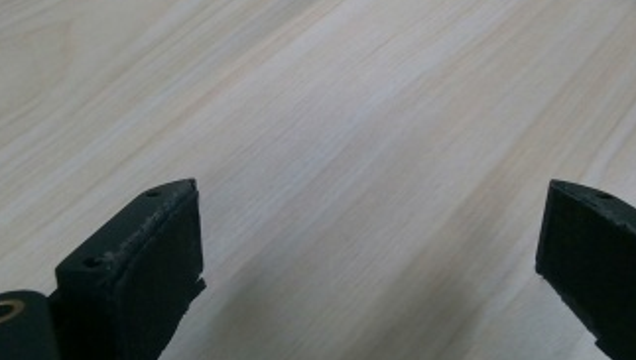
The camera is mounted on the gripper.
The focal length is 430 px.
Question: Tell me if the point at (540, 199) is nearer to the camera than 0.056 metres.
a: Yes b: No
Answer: b: No

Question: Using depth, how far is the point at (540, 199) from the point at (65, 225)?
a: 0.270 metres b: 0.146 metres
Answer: b: 0.146 metres

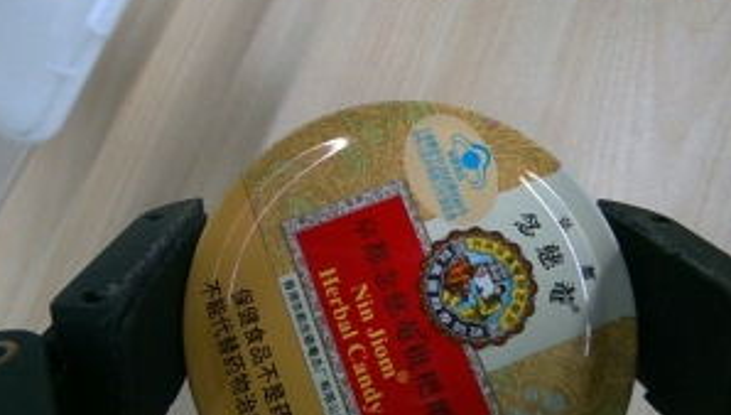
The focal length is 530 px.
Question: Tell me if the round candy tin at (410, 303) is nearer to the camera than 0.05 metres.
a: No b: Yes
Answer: a: No

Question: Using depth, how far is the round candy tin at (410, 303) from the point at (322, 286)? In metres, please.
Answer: 0.013 metres

